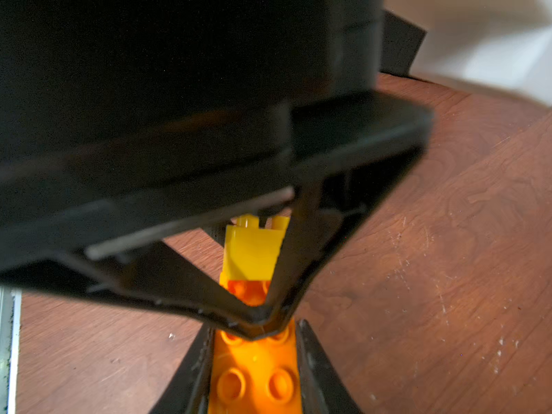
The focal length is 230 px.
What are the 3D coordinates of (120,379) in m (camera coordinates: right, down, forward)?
(-0.087, 0.090, 0.124)

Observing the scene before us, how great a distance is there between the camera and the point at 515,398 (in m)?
0.140

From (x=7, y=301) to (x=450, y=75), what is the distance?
267 mm

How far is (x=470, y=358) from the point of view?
14.9cm

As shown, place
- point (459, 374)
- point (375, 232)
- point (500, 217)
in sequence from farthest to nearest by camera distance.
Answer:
1. point (500, 217)
2. point (375, 232)
3. point (459, 374)

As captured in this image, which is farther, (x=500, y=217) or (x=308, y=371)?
(x=500, y=217)

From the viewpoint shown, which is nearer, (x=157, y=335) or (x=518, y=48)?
(x=518, y=48)

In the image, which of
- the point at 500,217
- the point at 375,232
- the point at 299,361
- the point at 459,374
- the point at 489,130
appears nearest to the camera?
the point at 299,361

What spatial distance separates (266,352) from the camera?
0.082 meters

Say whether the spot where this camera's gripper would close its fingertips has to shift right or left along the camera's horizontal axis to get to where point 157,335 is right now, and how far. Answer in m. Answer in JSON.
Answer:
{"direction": "left", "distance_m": 0.066}

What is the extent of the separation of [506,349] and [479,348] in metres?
0.016

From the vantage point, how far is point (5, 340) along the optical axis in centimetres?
13.6

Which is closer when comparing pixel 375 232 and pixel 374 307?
pixel 374 307

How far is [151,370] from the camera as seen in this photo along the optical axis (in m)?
0.127

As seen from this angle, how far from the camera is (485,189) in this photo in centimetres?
23.2

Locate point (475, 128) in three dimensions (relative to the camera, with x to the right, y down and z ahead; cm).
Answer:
(23.2, -8.6, 28.9)

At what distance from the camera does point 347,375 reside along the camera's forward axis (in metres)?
0.136

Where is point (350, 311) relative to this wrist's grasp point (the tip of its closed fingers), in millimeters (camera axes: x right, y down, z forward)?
(54, 14, 60)

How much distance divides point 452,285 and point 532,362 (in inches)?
1.96

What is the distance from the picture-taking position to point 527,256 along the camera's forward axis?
0.194 m

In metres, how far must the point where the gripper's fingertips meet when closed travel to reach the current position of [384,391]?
0.089

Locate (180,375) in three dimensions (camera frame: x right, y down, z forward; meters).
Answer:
(-0.028, 0.046, 0.067)

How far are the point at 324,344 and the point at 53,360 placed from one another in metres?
0.159

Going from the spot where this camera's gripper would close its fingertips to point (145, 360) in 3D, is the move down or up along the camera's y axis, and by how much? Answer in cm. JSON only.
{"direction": "down", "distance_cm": 3.4}

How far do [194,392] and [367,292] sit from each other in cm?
13.3

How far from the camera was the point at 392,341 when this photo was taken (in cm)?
14.9

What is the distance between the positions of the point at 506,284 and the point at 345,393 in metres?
0.185
